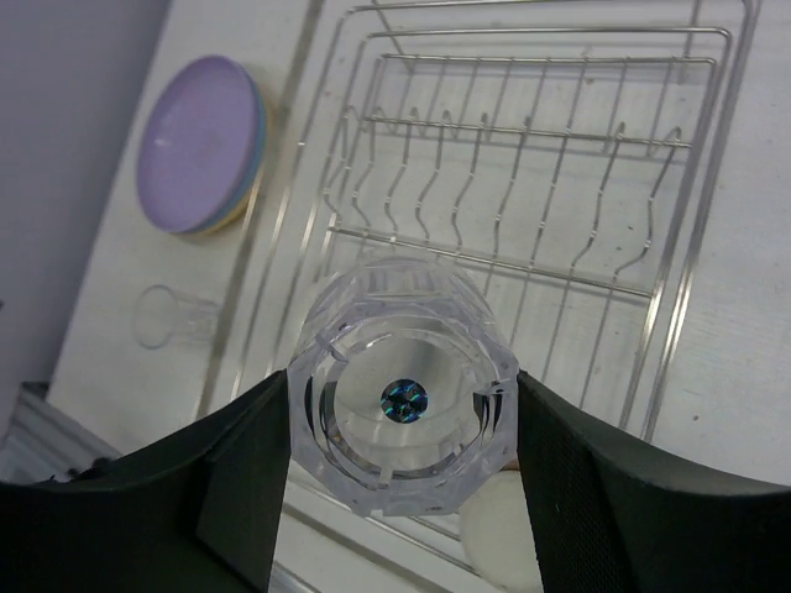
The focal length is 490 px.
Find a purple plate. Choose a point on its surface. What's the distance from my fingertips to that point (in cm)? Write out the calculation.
Where the fingertips would meet: pixel (400, 362), depth: about 14.9 cm
Purple plate: pixel (202, 129), depth: about 54.6 cm
Ahead = object depth - fingertip depth = 54.6 - 14.9 = 39.7 cm
Right of the fingertips: about -22.9 cm
Down from the fingertips: about -21.6 cm
Distance = sqrt(ahead^2 + right^2 + down^2) = sqrt(39.7^2 + (-22.9)^2 + (-21.6)^2) = 50.7 cm
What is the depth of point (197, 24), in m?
0.611
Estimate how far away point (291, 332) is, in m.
0.486
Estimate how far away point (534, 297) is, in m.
0.389
